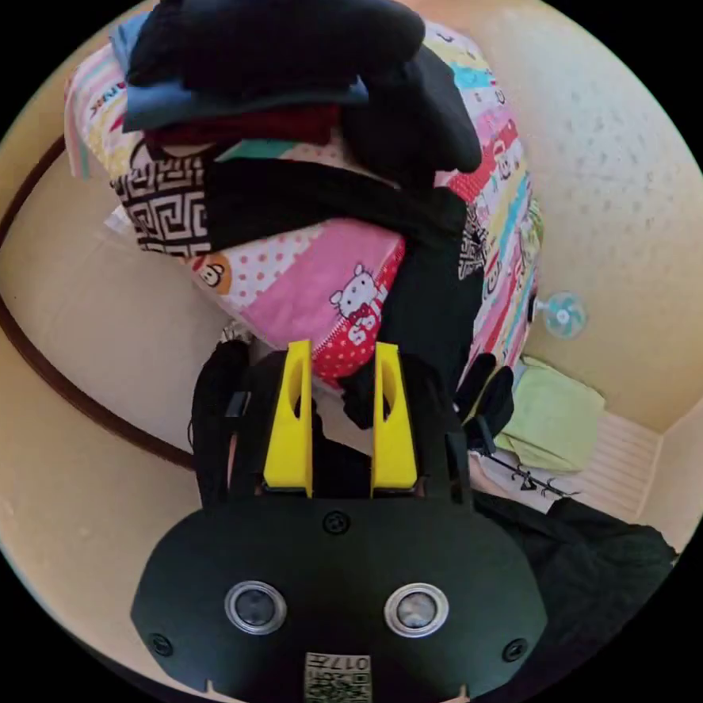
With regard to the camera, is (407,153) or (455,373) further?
(455,373)

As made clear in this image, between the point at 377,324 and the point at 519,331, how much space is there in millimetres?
1354

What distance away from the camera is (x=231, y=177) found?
137 millimetres

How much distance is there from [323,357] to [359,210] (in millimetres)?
200

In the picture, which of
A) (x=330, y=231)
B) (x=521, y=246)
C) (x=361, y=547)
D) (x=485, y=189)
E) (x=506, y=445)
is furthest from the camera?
(x=506, y=445)

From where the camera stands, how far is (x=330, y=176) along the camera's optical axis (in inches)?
7.86

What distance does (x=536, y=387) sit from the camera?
1743mm

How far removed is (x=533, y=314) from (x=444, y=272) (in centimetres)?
144.4

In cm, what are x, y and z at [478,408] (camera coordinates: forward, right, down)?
(65.1, 41.4, 18.6)

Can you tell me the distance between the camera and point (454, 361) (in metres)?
0.547

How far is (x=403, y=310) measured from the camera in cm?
34.5

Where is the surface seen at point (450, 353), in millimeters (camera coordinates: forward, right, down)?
(515, 241, 4)

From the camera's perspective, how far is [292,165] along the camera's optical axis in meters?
0.168

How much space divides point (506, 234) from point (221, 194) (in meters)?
0.951

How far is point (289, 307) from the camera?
254mm

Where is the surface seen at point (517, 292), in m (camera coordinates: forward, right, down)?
(0.954, 0.861, -0.300)

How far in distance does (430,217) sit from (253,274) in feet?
1.041

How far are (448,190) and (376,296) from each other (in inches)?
11.41

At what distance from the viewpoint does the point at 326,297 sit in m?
0.276

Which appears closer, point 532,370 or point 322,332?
point 322,332

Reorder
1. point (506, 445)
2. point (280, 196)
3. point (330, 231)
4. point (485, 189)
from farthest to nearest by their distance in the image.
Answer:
point (506, 445), point (485, 189), point (330, 231), point (280, 196)

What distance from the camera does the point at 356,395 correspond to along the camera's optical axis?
1.127ft

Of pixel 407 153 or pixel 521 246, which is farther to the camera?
pixel 521 246
